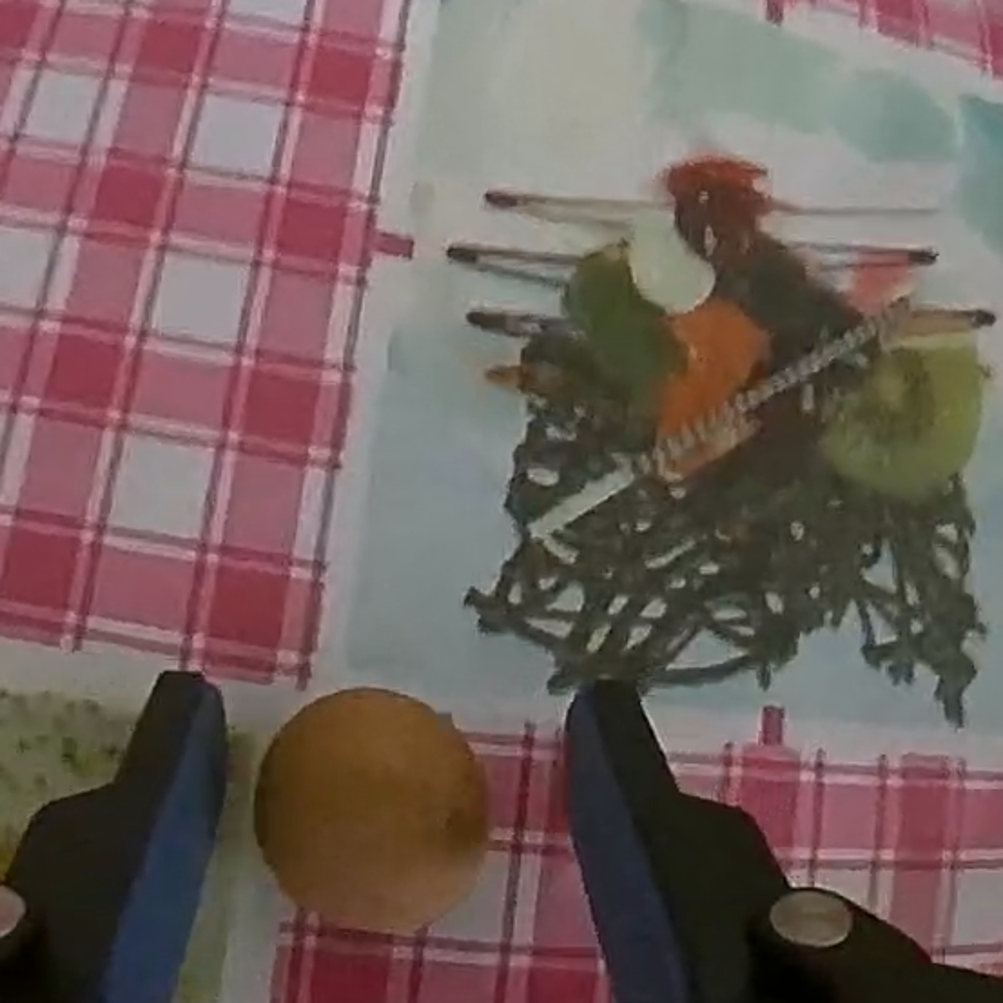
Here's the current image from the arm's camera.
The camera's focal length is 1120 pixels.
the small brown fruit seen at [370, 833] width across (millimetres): 25
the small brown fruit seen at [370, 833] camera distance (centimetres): 11
